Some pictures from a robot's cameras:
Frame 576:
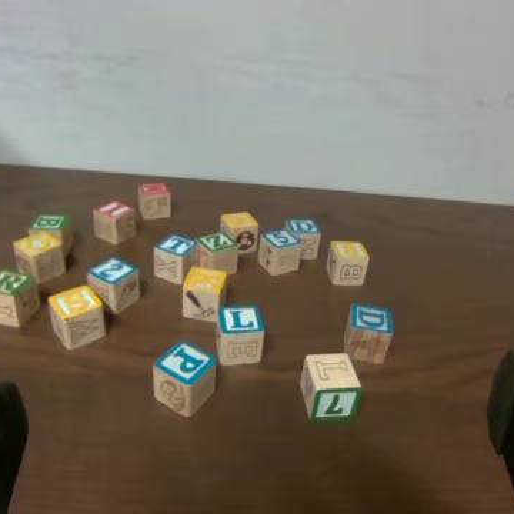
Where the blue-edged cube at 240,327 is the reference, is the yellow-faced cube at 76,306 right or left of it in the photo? left
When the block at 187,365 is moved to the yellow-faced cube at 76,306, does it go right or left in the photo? left
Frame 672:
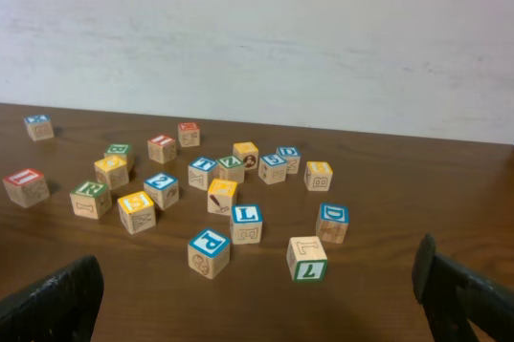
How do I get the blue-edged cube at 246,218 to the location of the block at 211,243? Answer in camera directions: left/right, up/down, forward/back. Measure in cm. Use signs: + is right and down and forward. -3.2, +1.8, -3.7
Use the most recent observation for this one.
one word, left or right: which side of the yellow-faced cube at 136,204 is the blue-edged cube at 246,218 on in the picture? right
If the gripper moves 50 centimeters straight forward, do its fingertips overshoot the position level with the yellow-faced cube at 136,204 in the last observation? Yes
